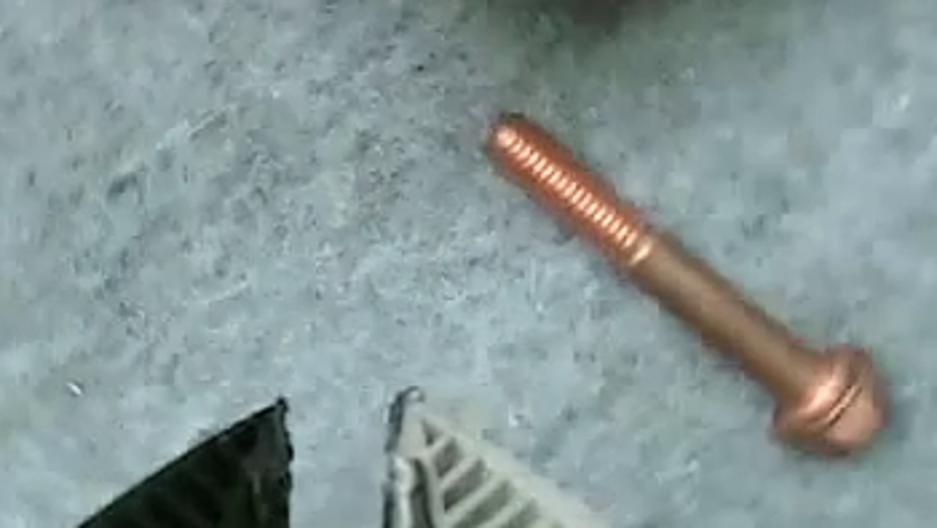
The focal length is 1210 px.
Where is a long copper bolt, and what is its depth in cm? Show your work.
Location: (681, 288)
Edge pixels: (509, 177), (879, 433)
Span in the image = √((879 − 509)² + (433 − 177)²) = 450 px
Actual span ≈ 7.2 cm
Depth = focal length × actual span ÷ span in the image = 1210 × 7.2 ÷ 450 = 19.4 cm
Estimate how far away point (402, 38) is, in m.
0.190
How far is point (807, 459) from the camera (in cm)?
20.2
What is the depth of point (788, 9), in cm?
18.1
